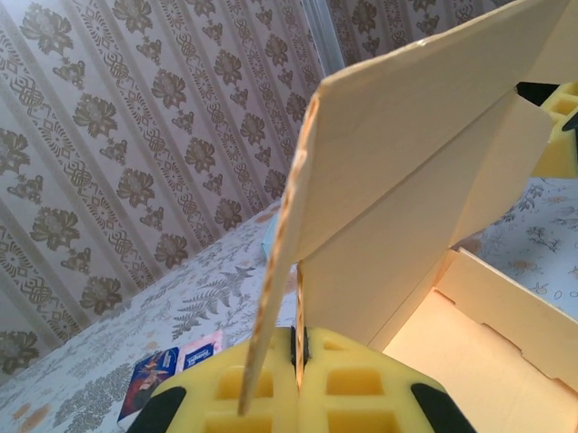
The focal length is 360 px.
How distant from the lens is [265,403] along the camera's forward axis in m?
0.06

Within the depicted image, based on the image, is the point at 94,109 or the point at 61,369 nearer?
the point at 61,369

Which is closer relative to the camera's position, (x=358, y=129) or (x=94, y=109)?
(x=358, y=129)

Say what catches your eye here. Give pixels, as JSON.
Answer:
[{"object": "pale cardboard panel", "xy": [409, 182]}]

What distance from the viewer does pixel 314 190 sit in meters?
0.07

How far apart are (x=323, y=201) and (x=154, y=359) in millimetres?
376

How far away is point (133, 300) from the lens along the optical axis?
593 mm

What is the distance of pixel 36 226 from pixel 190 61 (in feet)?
1.31

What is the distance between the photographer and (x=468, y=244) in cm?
40.9

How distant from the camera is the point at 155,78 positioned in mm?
644

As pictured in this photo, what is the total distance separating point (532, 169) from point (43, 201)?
0.63 metres

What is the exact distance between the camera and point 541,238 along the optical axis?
1.226ft

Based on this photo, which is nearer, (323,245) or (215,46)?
(323,245)

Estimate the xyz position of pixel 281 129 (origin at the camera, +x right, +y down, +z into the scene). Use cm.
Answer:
(-1.8, -20.4, 83.0)

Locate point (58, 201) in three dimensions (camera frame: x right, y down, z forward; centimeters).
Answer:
(-36.8, -2.3, 56.3)

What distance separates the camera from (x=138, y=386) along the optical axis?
35.0 centimetres

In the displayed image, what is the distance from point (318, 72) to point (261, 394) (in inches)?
36.18

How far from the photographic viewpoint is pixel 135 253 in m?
0.64
